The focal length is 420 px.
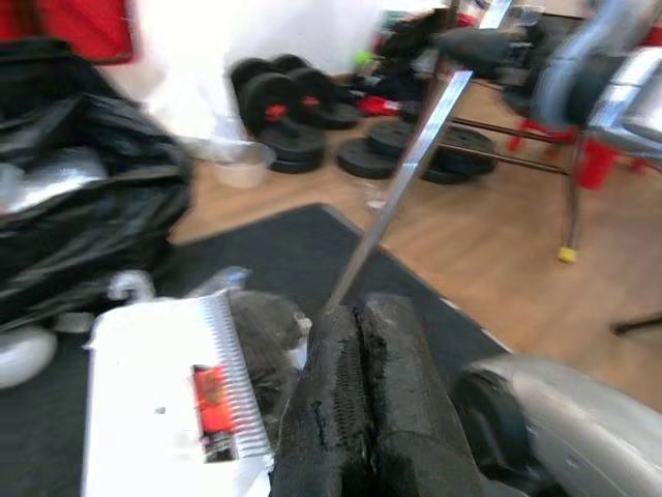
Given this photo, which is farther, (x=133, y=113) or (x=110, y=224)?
(x=133, y=113)

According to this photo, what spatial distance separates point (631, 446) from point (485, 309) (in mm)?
595

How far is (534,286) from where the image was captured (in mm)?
912

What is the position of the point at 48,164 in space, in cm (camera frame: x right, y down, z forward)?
(-50.6, -14.9, 72.7)

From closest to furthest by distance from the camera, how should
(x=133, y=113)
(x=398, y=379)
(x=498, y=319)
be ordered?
(x=398, y=379) → (x=133, y=113) → (x=498, y=319)

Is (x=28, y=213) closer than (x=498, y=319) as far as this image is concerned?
Yes

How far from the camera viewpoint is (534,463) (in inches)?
12.56

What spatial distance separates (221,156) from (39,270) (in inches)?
23.73

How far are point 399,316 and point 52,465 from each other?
595mm

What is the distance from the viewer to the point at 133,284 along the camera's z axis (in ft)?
2.026

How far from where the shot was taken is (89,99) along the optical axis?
72.5 cm

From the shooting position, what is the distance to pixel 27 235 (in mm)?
553

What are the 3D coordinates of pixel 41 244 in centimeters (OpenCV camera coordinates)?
(-40.7, -0.6, 57.2)

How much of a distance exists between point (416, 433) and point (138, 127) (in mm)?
789

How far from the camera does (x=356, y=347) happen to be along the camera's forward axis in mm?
78

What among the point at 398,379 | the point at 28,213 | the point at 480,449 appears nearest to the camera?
the point at 398,379

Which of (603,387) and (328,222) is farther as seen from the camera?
(328,222)

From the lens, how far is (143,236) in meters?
0.651

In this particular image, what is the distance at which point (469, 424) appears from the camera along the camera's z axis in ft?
1.190

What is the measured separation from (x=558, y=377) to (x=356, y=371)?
31.6 centimetres

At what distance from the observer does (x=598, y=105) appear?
25.6 cm

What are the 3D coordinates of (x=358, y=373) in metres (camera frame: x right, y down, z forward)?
(0.004, 0.021, 0.071)

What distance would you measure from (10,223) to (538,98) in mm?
613
